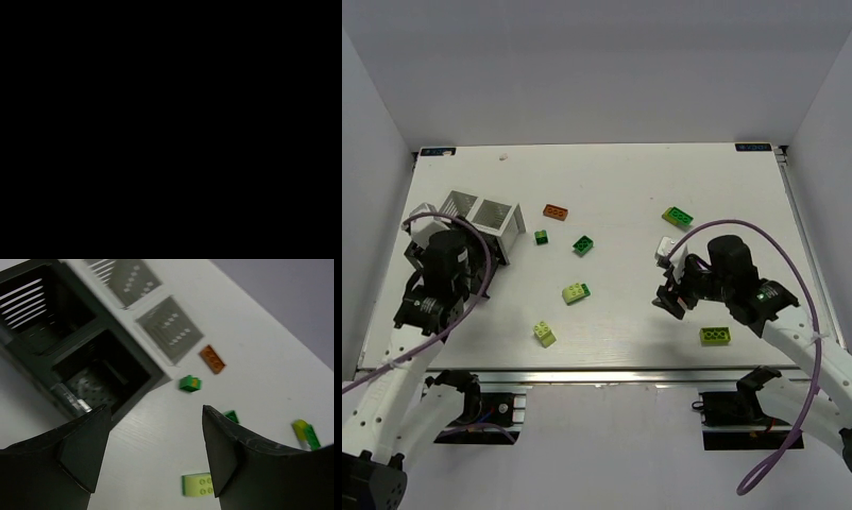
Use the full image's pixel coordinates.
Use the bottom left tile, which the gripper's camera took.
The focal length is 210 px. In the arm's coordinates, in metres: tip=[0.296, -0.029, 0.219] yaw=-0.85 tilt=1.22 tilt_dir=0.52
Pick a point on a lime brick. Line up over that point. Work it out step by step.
Lime brick: pixel (198, 485)
Spot straight below the gripper: (121, 421)
Gap right in the image ≈ 0.170 m
Gap up in the image ≈ -0.092 m
Image right, in the arm's axes = (cos(yaw), sin(yaw)) = (cos(-0.85), sin(-0.85)) = (0.660, -0.751)
Image up, in the arm's axes = (-sin(yaw), cos(yaw)) = (0.751, 0.660)
Move = gap right × image right + gap up × image up = 0.170 × (0.660, -0.751) + (-0.092) × (0.751, 0.660) = (0.043, -0.188) m
Goal = tip + move = (0.296, -0.029) + (0.043, -0.188) = (0.339, -0.217) m
Length of the move = √(0.043² + (-0.188)²) = 0.193 m
Lined up already (within 0.02 m)? 0.193 ≥ 0.02, so no
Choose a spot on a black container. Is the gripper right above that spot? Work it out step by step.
Black container: pixel (73, 345)
Spot straight below the gripper: (121, 421)
Gap right in the image ≈ -0.057 m
Gap up in the image ≈ 0.074 m
Image right, in the arm's axes = (cos(yaw), sin(yaw)) = (cos(-0.85), sin(-0.85)) = (0.660, -0.751)
Image up, in the arm's axes = (-sin(yaw), cos(yaw)) = (0.751, 0.660)
Move = gap right × image right + gap up × image up = -0.057 × (0.660, -0.751) + 0.074 × (0.751, 0.660) = (0.018, 0.092) m
Goal = tip + move = (0.296, -0.029) + (0.018, 0.092) = (0.314, 0.063) m
Length of the move = √(0.018² + 0.092²) = 0.094 m
Lined up (within 0.02 m)? 0.094 ≥ 0.02, so no
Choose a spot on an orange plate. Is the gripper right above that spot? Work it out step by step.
Orange plate: pixel (212, 358)
Spot straight below the gripper: (121, 421)
Gap right in the image ≈ 0.230 m
Gap up in the image ≈ 0.160 m
Image right, in the arm's axes = (cos(yaw), sin(yaw)) = (cos(-0.85), sin(-0.85)) = (0.660, -0.751)
Image up, in the arm's axes = (-sin(yaw), cos(yaw)) = (0.751, 0.660)
Move = gap right × image right + gap up × image up = 0.230 × (0.660, -0.751) + 0.160 × (0.751, 0.660) = (0.272, -0.067) m
Goal = tip + move = (0.296, -0.029) + (0.272, -0.067) = (0.568, -0.096) m
Length of the move = √(0.272² + (-0.067)²) = 0.280 m
Lined up (within 0.02 m)? 0.280 ≥ 0.02, so no
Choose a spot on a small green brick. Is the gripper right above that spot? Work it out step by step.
Small green brick: pixel (190, 384)
Spot straight below the gripper: (121, 421)
Gap right in the image ≈ 0.155 m
Gap up in the image ≈ 0.087 m
Image right, in the arm's axes = (cos(yaw), sin(yaw)) = (cos(-0.85), sin(-0.85)) = (0.660, -0.751)
Image up, in the arm's axes = (-sin(yaw), cos(yaw)) = (0.751, 0.660)
Move = gap right × image right + gap up × image up = 0.155 × (0.660, -0.751) + 0.087 × (0.751, 0.660) = (0.168, -0.059) m
Goal = tip + move = (0.296, -0.029) + (0.168, -0.059) = (0.464, -0.088) m
Length of the move = √(0.168² + (-0.059)²) = 0.178 m
Lined up (within 0.02 m)? 0.178 ≥ 0.02, so no
